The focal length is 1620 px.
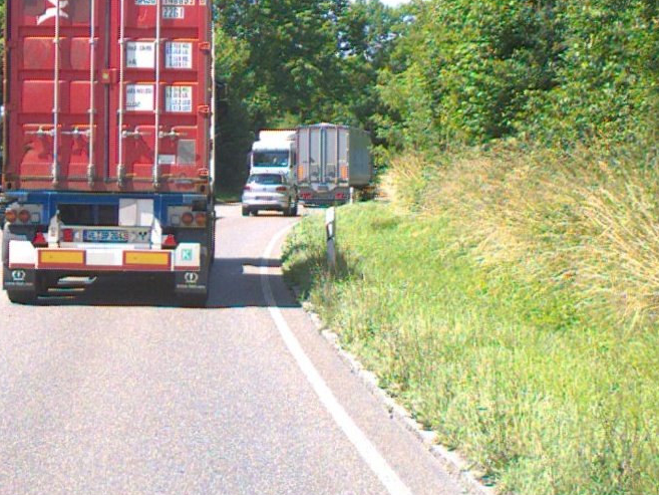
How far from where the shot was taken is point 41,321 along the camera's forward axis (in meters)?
15.0

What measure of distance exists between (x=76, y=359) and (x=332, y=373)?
76.7 inches

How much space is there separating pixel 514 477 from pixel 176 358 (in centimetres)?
489

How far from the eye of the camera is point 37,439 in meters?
8.64

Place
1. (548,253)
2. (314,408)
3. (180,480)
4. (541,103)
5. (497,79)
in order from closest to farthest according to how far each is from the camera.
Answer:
(180,480) < (314,408) < (548,253) < (541,103) < (497,79)

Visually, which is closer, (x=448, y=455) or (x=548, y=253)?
(x=448, y=455)

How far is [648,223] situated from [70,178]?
8101 millimetres

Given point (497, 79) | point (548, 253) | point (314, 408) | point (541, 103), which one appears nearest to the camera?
point (314, 408)

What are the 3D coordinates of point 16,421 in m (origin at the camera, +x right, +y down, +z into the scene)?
(-1.80, 0.96, 9.26)

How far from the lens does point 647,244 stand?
47.1 feet

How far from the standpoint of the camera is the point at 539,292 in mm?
16424

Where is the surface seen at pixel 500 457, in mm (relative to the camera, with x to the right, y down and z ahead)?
(828, 979, 8167)

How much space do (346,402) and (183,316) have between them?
222 inches

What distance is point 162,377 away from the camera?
1127 cm

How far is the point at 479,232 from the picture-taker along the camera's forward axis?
21.9 metres

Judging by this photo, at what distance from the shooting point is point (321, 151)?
78801 mm

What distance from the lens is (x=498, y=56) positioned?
27.8 m

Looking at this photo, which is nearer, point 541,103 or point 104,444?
point 104,444

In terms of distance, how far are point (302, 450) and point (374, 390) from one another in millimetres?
2436

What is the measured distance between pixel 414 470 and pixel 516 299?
29.2ft

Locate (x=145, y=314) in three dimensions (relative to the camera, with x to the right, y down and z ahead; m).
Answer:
(-1.81, 0.64, 15.98)

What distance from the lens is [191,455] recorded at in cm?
835

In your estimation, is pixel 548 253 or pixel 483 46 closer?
pixel 548 253
